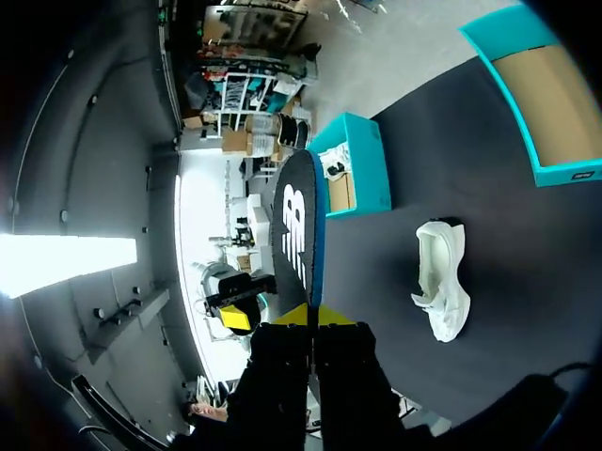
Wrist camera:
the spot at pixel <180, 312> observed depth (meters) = 3.79
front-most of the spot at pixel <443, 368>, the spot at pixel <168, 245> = spot at pixel <443, 368>
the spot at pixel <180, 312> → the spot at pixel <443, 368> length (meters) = 5.30
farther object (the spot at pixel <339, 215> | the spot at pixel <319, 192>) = spot at pixel <339, 215>
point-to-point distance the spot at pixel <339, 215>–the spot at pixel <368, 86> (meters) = 1.70
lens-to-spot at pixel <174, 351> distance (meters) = 3.57
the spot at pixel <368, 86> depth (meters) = 1.53
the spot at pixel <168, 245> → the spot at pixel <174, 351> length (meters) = 2.93
